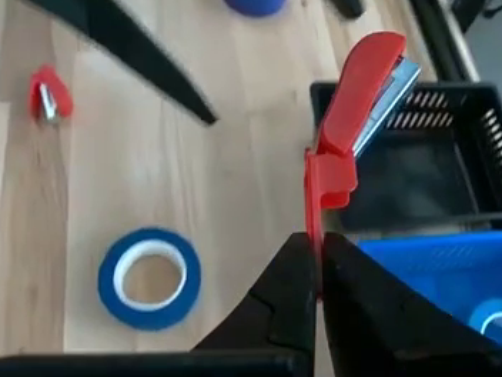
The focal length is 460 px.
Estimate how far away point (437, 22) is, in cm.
44.4
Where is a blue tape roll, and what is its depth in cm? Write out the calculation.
Pixel: (150, 242)
Endpoints: (105, 255), (195, 300)
Apparent size = √((195 − 105)² + (300 − 255)²) = 101 px
Physical size ≈ 6.2 cm
Distance = focal length × physical size / apparent size = 460 × 6.2 / 101 = 28.2 cm
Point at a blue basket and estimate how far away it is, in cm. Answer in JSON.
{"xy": [467, 269], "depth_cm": 33.9}
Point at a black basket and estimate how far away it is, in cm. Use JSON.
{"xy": [442, 166], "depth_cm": 38.3}
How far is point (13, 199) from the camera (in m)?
0.31
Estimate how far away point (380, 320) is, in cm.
6.5
